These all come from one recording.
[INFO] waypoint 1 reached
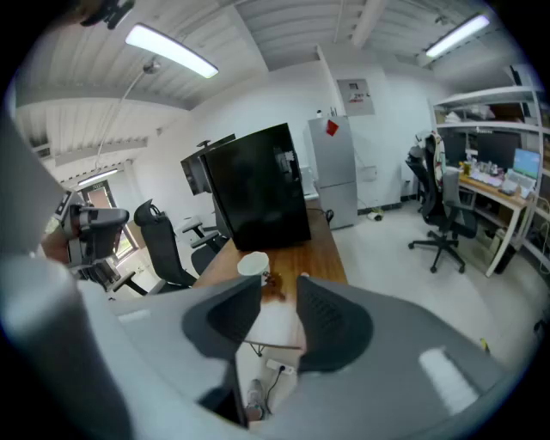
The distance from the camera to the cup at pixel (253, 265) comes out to 0.43 m.
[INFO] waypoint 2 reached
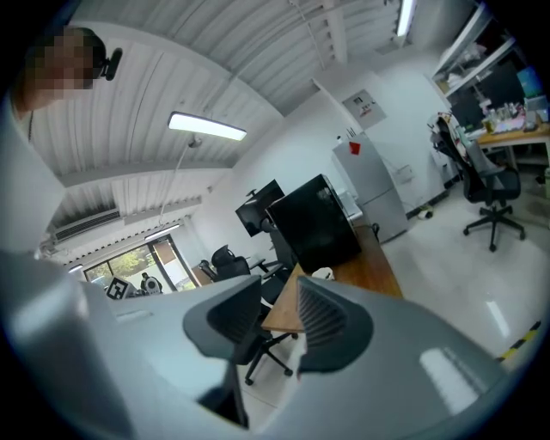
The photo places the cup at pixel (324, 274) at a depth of 0.55 m.
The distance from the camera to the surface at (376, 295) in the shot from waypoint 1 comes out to 0.06 m.
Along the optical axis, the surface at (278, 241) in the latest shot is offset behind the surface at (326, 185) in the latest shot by 0.91 m.
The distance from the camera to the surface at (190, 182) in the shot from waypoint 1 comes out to 2.08 m.
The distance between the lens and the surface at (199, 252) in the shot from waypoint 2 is 4.42 m.
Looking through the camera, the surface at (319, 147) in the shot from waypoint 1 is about 1.36 m away.
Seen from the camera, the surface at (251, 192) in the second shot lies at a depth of 2.55 m.
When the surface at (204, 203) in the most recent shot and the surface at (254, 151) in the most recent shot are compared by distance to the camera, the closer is the surface at (254, 151) in the most recent shot.
